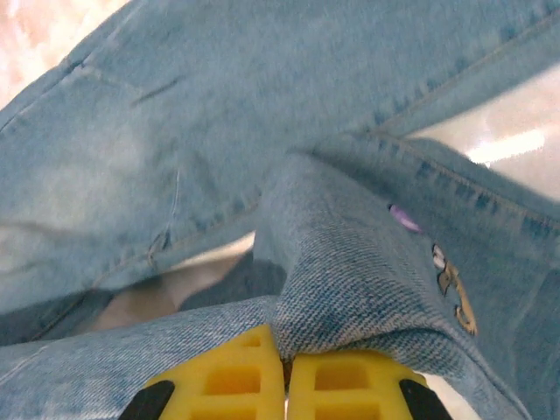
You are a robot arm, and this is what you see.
(1) From where the camera stands, is pixel <553, 110> or pixel <274, 95> closer? Reply in plain English.
Solution: pixel <553, 110>
(2) From where the camera stands, is pixel <378, 83> or pixel <146, 182> closer? Reply in plain English.
Solution: pixel <378, 83>
(3) From where the camera stands, is pixel <297, 322> or pixel <487, 70> closer? Reply in plain English.
Solution: pixel <297, 322>
(4) What is the true 3D distance from pixel <381, 143> to pixel <553, 110>? Reply in plain English.
Solution: Around 9.6cm.
(5) How distant is pixel <146, 182> from pixel <487, 70>? Reply in plain English.
Solution: They're about 26.8cm apart.
